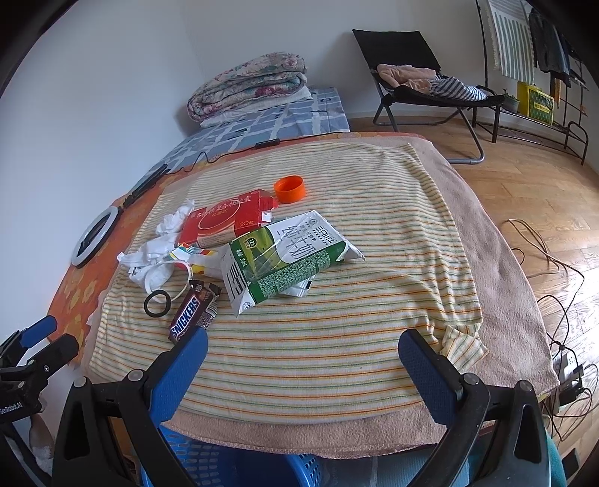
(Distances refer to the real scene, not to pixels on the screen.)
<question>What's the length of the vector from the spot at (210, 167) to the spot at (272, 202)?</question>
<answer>The distance is about 0.312 metres.</answer>
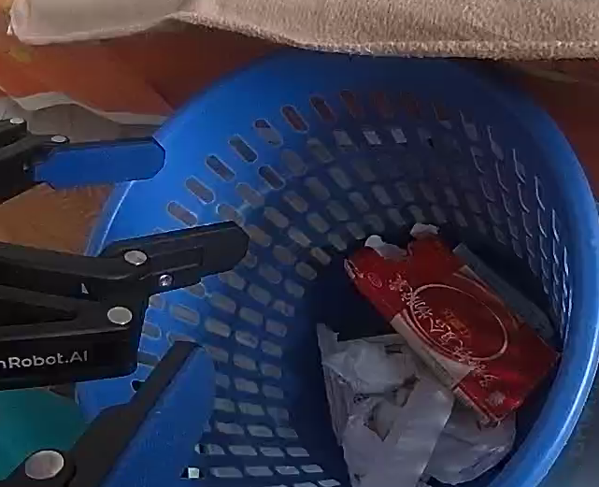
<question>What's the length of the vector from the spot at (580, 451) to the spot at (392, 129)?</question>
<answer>The distance is about 0.266 metres.</answer>
